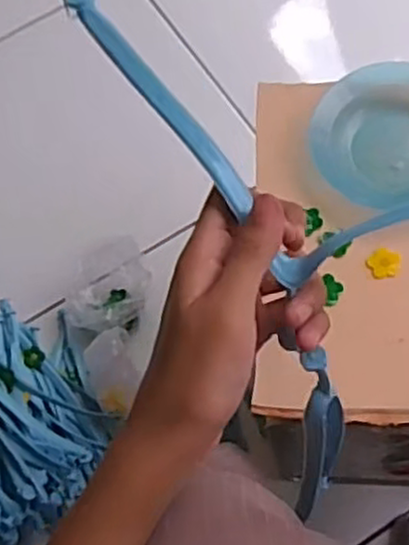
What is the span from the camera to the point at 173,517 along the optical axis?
302 millimetres

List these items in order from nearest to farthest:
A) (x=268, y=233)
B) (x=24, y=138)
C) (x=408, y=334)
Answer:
(x=268, y=233), (x=408, y=334), (x=24, y=138)

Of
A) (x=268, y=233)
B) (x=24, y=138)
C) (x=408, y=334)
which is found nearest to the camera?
(x=268, y=233)

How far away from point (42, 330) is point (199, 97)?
446 millimetres

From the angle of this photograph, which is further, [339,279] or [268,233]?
[339,279]

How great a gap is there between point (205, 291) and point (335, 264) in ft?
0.867

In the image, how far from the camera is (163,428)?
0.903ft

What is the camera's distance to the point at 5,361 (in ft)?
2.331

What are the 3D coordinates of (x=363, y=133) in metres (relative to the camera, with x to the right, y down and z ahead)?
(0.121, -0.105, 0.551)

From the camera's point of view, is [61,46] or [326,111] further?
[61,46]

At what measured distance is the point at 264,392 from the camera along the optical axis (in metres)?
0.490

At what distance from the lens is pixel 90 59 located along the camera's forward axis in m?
1.000

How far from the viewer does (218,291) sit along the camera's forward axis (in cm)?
27.9

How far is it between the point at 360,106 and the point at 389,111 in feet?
0.075

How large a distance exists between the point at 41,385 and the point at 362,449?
32.4 centimetres

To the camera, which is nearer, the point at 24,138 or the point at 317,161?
the point at 317,161

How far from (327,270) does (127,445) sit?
0.282m

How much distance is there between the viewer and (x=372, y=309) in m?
0.516

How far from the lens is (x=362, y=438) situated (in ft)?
2.011

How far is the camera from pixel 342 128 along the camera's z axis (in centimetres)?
55.0

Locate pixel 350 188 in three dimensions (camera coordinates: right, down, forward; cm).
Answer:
(11.1, -6.3, 54.5)

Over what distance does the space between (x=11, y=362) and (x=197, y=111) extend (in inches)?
19.94

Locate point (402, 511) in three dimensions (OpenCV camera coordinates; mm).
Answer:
(189, 228, 668)
